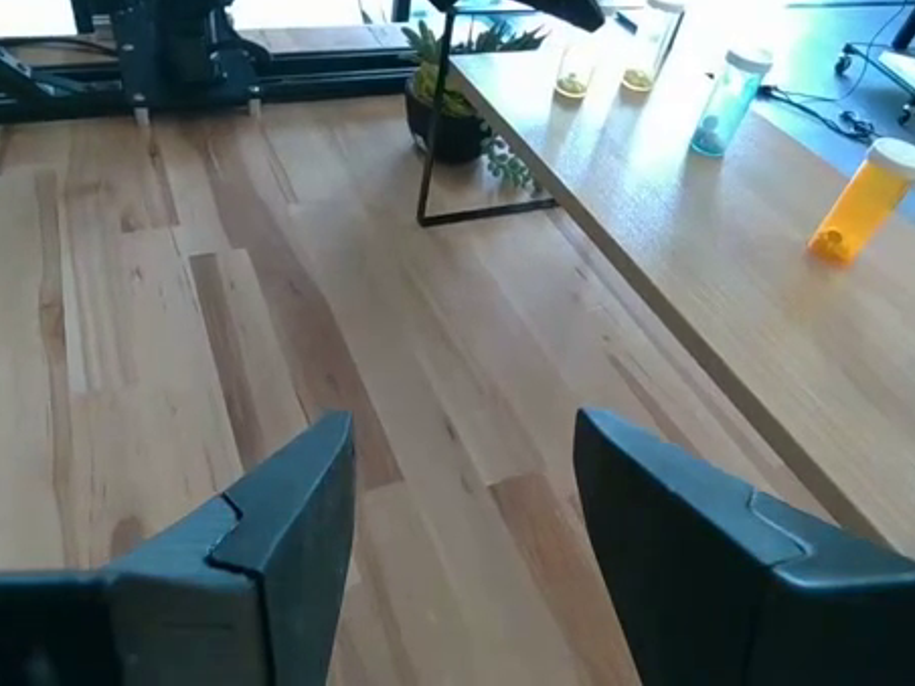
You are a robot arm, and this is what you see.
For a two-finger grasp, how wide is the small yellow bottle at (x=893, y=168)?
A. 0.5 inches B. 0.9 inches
B.
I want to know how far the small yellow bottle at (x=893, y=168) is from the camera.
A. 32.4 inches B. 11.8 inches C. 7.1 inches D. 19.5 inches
B.
